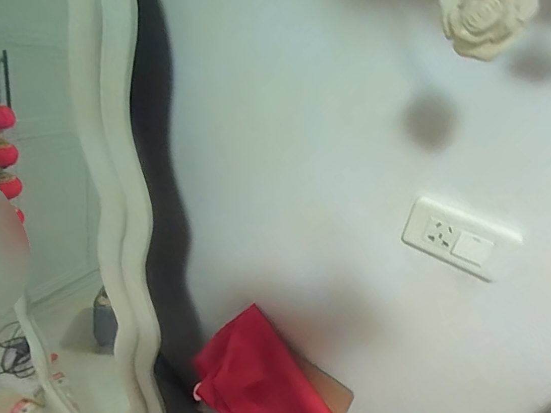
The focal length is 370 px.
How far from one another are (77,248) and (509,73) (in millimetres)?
1738

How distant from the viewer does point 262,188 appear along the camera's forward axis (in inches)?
34.44

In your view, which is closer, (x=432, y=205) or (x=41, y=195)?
(x=432, y=205)

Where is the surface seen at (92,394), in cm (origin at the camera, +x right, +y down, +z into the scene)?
(-75.1, 77.2, 154.6)

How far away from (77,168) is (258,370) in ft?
3.896

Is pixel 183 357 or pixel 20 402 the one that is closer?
pixel 183 357

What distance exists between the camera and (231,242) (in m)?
0.930

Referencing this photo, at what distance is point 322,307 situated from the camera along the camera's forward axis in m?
0.785

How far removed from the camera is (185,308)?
96.4 centimetres

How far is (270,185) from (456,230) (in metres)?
0.502

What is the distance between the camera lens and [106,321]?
149.8 centimetres

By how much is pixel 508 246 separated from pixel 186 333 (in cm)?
78.8

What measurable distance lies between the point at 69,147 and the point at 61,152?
0.038m

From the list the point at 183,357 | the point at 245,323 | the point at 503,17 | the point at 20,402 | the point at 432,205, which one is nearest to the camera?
the point at 503,17

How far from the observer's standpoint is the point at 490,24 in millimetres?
209

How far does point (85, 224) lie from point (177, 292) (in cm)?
87.4

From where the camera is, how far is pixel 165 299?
3.238ft

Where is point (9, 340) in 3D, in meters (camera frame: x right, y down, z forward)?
(-0.898, 0.453, 1.279)

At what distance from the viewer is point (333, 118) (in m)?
0.744

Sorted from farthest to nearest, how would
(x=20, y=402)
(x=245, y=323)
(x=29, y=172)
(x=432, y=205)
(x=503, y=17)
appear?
(x=29, y=172) > (x=20, y=402) > (x=245, y=323) > (x=432, y=205) > (x=503, y=17)

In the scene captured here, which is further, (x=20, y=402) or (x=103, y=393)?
(x=103, y=393)

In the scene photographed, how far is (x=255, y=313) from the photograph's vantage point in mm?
752

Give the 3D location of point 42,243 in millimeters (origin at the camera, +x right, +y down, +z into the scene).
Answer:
(-986, 154, 1596)
